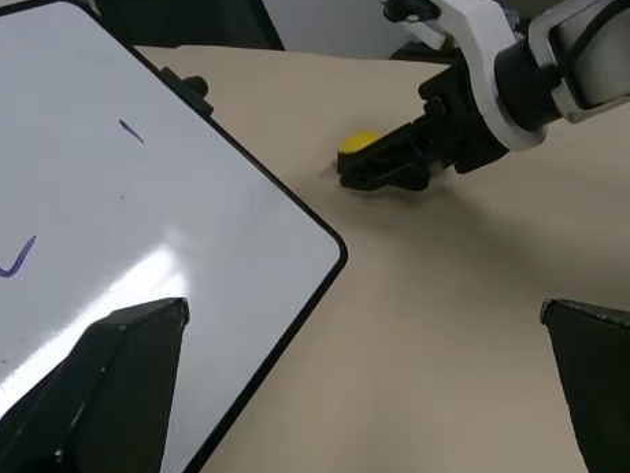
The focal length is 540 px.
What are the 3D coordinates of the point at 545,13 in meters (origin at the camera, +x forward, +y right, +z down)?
(0.267, 0.112, -0.109)

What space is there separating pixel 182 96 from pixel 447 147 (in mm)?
151

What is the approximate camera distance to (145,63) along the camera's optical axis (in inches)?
11.10

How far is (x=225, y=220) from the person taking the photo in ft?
0.83

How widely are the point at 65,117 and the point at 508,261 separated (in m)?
0.23

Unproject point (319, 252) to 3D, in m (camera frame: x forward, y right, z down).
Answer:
(0.271, 0.002, 0.009)

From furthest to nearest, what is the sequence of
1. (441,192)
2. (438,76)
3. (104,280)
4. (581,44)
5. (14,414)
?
1. (441,192)
2. (438,76)
3. (581,44)
4. (104,280)
5. (14,414)

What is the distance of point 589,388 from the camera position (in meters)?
0.09

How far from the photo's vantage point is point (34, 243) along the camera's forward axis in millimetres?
199

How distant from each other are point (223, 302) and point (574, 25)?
20.4 centimetres

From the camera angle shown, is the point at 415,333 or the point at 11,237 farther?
the point at 415,333

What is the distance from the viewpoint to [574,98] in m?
0.26

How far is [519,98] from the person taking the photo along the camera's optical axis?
0.28m

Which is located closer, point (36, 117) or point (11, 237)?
point (11, 237)

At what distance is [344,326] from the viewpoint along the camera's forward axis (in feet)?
0.84

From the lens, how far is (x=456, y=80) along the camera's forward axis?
30.1 cm

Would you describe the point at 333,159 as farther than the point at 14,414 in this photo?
Yes

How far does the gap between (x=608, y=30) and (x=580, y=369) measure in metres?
0.21

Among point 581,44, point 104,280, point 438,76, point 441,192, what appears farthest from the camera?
point 441,192

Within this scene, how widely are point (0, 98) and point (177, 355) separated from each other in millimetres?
182

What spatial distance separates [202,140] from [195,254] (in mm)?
68

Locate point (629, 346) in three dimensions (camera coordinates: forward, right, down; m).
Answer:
(0.075, 0.045, 0.016)

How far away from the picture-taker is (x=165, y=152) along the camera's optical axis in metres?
0.26
